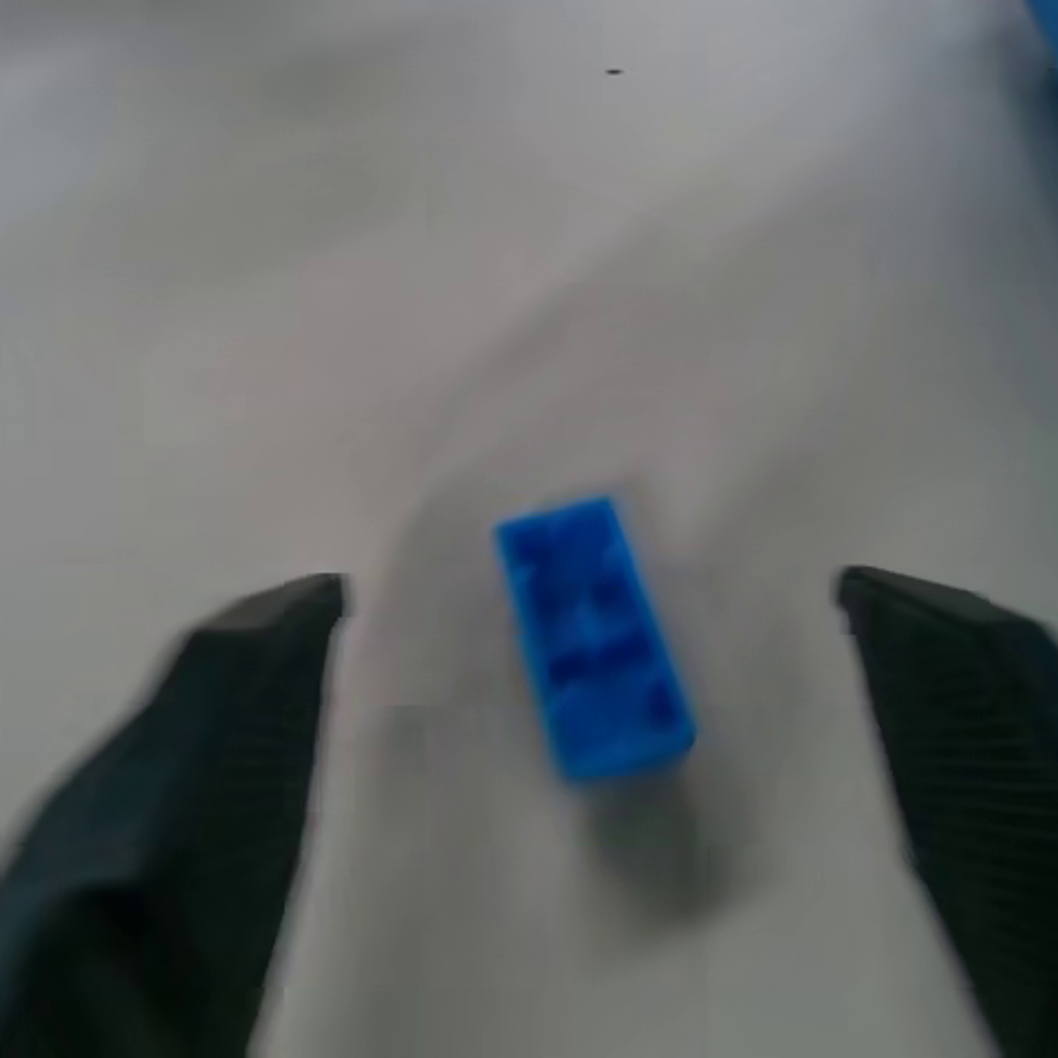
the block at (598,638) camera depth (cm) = 10
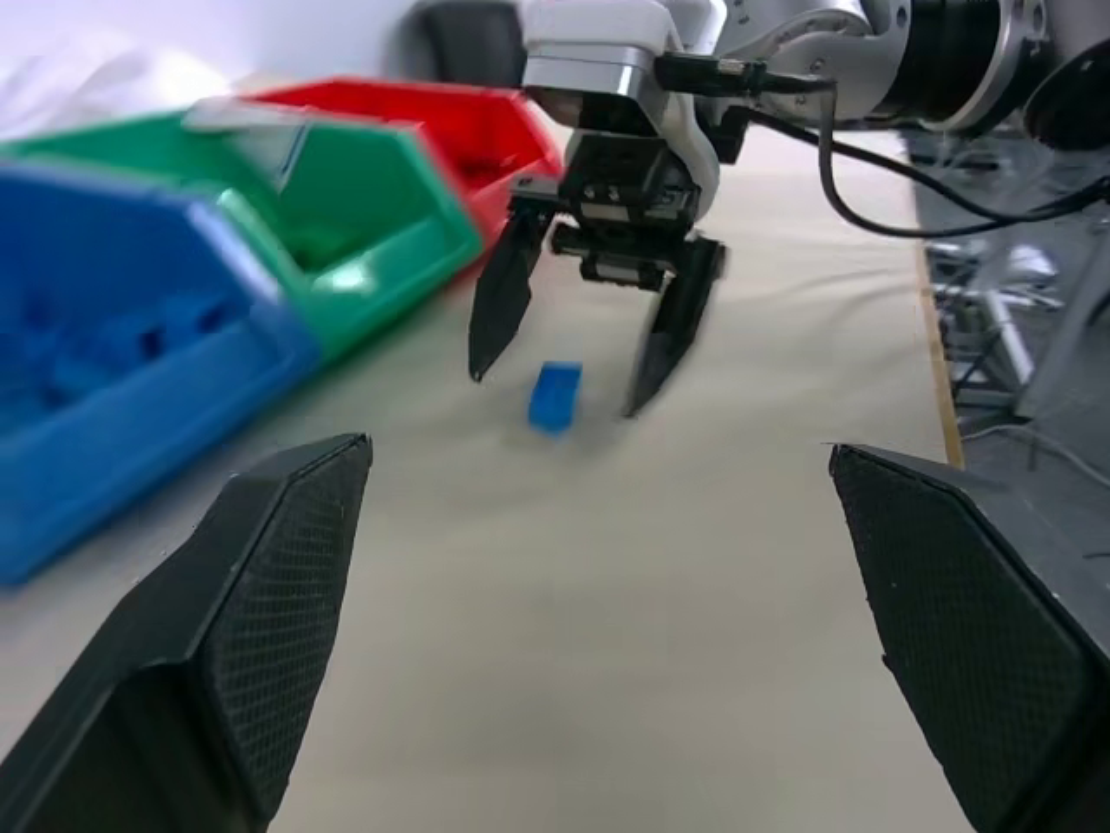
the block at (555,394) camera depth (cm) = 24
